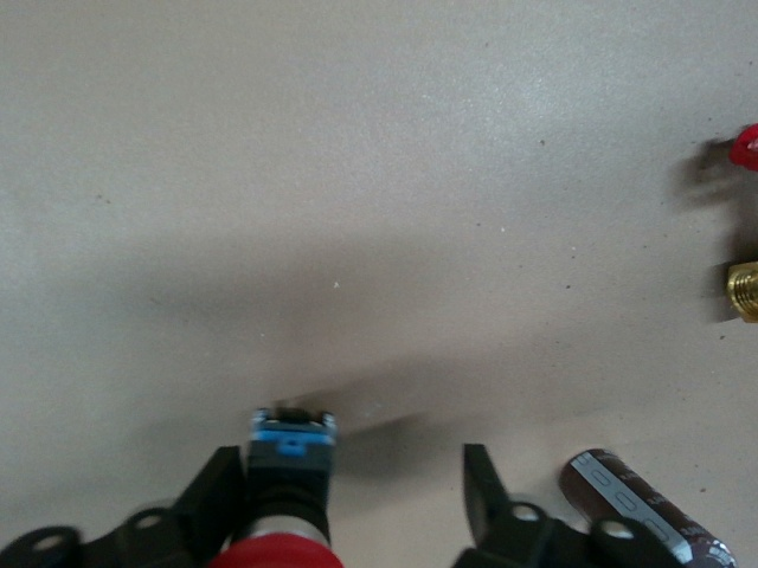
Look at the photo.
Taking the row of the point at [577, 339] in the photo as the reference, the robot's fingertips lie below it.
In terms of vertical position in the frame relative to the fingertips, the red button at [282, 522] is further down.
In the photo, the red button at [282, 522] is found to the left of the gripper.
